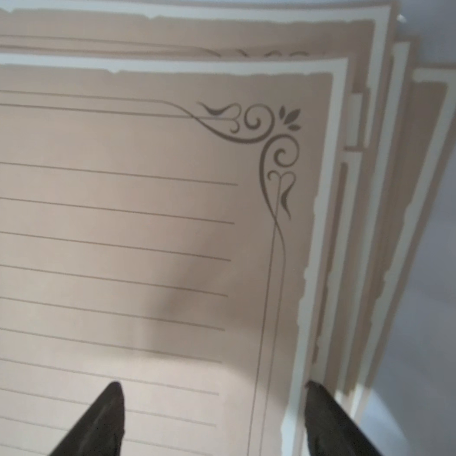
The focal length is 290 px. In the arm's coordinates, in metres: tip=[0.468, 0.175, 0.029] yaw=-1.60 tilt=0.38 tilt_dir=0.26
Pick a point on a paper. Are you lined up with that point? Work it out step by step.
Paper: at (78, 213)
Spot straight below the gripper: (217, 375)
Offset right in the picture ≈ -0.050 m
Offset up in the picture ≈ 0.054 m
Picture right, in the arm's axes = (cos(yaw), sin(yaw)) = (cos(-1.60), sin(-1.60)) = (-0.029, -1.000)
Picture up, in the arm's axes = (-sin(yaw), cos(yaw)) = (1.000, -0.029)
Move = offset right × picture right + offset up × picture up = -0.050 × (-0.029, -1.000) + 0.054 × (1.000, -0.029) = (0.055, 0.048) m
Target = tip + move = (0.468, 0.175) + (0.055, 0.048) = (0.523, 0.223) m
Length of the move = √(0.055² + 0.048²) = 0.073 m
Lined up (within 0.02 m)? 0.073 ≥ 0.02, so no
